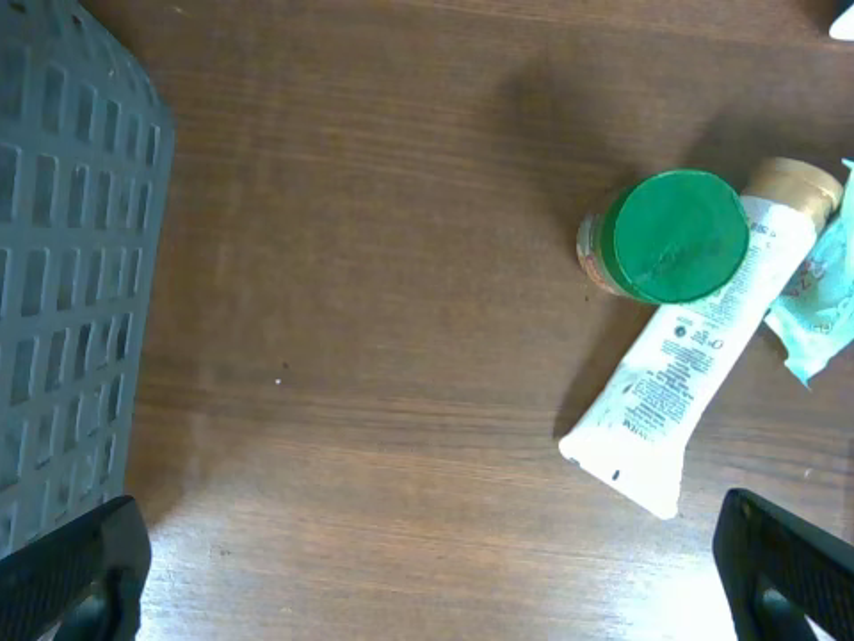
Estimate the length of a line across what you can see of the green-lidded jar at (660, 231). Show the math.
Physical size ≈ 6.2 cm
Edge pixels: (637, 186), (695, 300)
Apparent size = √((695 − 637)² + (300 − 186)²) = 128 px
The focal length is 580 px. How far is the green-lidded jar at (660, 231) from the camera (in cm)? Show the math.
Depth = focal length × physical size / apparent size = 580 × 6.2 / 128 = 28.1 cm
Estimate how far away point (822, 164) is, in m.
0.353
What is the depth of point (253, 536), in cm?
38.5
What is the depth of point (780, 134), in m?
0.352
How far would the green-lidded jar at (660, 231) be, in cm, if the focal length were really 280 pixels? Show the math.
Depth = focal length × physical size / apparent size = 280 × 6.2 / 128 = 13.6 cm
